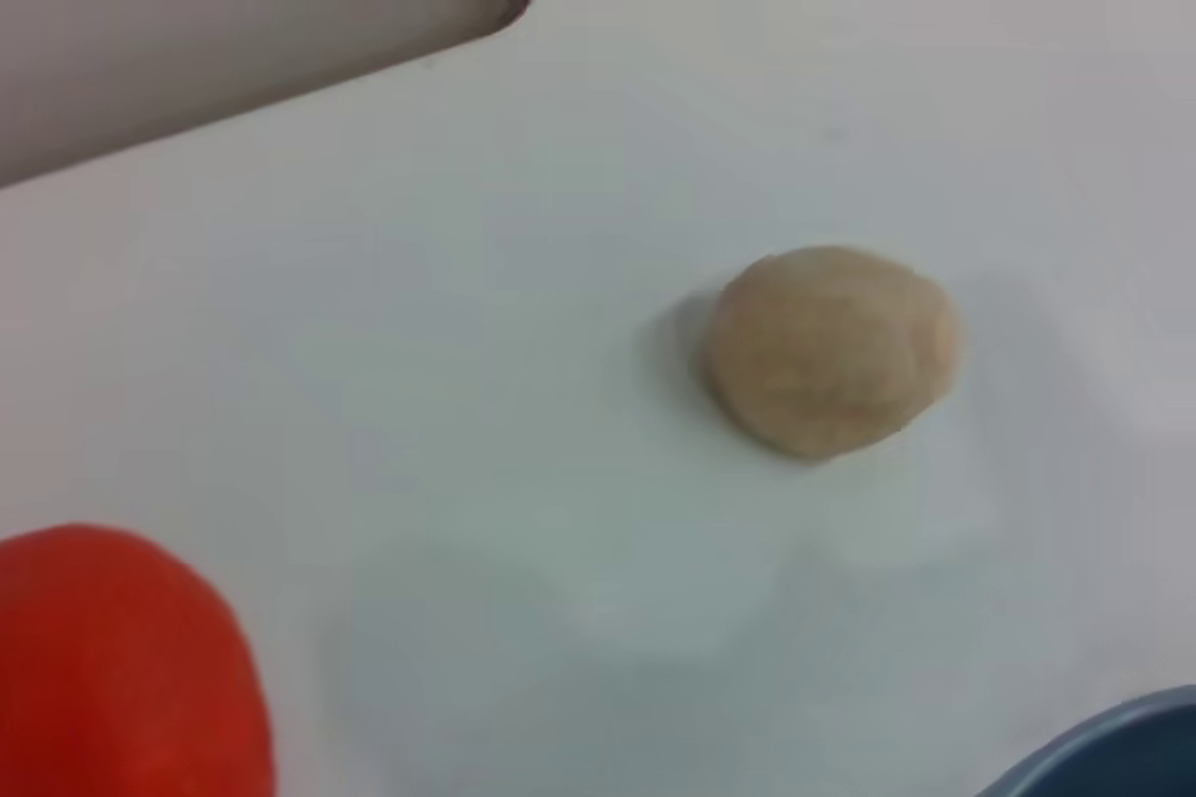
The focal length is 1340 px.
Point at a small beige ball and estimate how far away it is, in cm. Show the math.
Position in the image: (833, 348)
Endpoints: (722, 411), (932, 282)
Span in the image = √((932 − 722)² + (411 − 282)²) = 246 px
Physical span ≈ 6.4 cm
Distance = focal length × physical span / span in the image = 1340 × 6.4 / 246 = 34.9 cm
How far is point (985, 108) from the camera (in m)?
0.470
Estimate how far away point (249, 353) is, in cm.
33.1
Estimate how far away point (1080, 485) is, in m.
0.401
